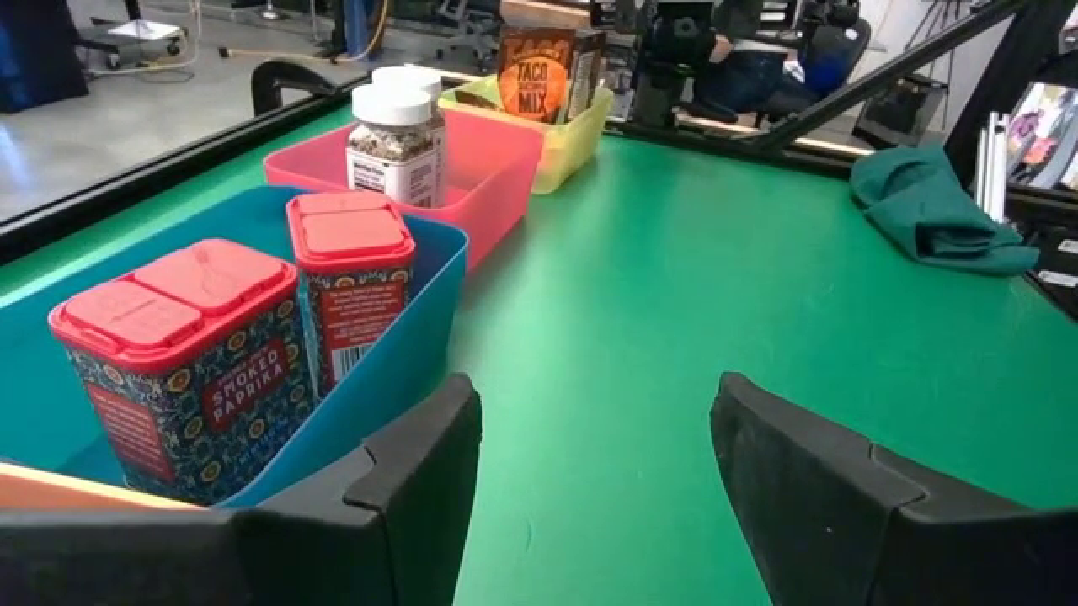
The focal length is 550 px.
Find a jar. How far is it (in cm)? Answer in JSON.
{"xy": [391, 143], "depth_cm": 32.6}
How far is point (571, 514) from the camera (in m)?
0.236
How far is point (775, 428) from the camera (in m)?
0.081
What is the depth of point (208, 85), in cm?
363.9
